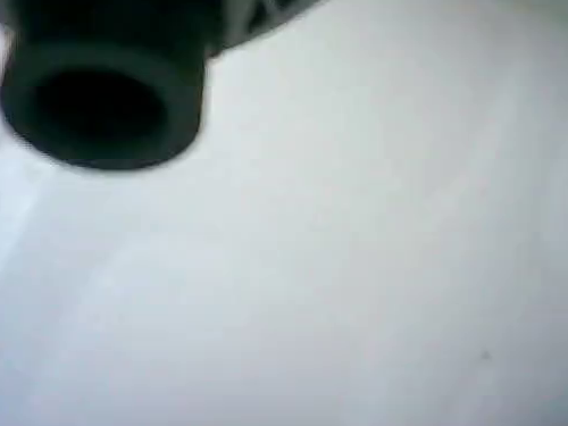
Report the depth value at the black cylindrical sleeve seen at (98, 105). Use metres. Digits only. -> 0.071
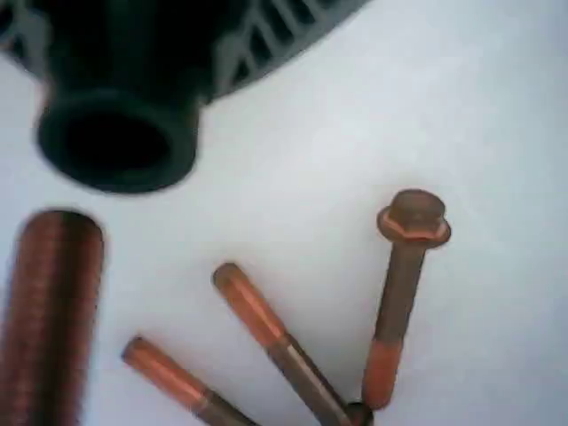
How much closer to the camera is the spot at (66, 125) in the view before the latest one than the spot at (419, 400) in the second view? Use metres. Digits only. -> 0.130
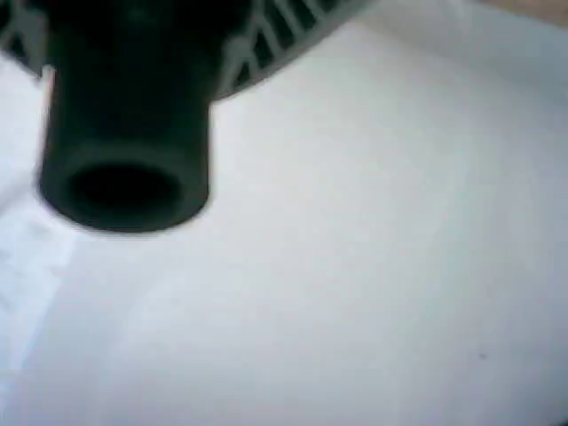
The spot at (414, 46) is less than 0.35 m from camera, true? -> Yes.
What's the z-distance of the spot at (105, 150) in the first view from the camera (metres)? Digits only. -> 0.071
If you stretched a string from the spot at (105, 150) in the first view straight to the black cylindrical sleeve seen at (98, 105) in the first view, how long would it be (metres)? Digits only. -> 0.006
